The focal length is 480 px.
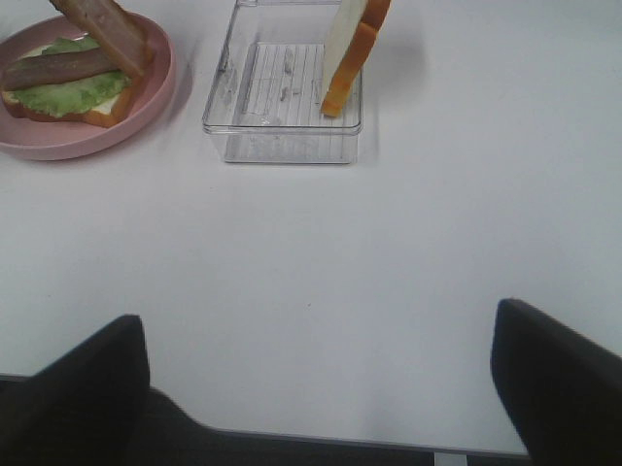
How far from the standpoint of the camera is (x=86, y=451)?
0.090 m

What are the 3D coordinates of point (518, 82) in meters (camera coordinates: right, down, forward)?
(0.198, -0.127, 0.467)

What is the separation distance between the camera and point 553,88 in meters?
0.459

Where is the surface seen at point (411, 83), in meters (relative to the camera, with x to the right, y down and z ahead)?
(0.098, -0.128, 0.475)

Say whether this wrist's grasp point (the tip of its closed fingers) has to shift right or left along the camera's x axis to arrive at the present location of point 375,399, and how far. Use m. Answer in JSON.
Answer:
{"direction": "right", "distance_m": 0.040}

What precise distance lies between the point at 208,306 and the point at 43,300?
125mm

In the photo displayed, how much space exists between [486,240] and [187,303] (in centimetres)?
22.8

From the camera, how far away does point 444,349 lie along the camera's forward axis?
0.323 metres

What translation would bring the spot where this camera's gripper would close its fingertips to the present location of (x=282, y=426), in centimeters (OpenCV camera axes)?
(-1.8, 10.0, 18.2)

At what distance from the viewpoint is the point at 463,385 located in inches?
12.18

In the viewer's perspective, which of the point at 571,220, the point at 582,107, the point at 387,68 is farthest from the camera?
the point at 387,68

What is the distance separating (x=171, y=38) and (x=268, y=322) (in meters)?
0.360

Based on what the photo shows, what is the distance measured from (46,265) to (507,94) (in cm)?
42.6

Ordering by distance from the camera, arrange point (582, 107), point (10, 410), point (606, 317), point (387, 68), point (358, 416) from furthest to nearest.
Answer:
point (387, 68)
point (582, 107)
point (606, 317)
point (358, 416)
point (10, 410)

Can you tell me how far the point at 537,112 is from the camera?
44.3cm

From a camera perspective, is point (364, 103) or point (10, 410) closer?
point (10, 410)

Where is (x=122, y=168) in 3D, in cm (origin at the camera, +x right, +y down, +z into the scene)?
(-16.8, -4.2, 43.5)

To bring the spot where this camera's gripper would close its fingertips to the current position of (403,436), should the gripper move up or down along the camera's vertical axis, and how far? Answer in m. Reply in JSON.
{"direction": "down", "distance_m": 0.102}

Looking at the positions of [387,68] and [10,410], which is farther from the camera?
[387,68]

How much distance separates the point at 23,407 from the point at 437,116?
42.1cm

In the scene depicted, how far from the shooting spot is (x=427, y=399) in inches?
12.06

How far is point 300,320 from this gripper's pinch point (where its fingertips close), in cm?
22.5

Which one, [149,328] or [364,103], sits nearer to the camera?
[149,328]

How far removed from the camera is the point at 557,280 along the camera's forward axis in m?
0.347

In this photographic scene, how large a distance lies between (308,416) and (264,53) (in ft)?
1.207

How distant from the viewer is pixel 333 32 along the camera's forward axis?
47.4 cm

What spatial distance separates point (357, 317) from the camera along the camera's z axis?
0.340m
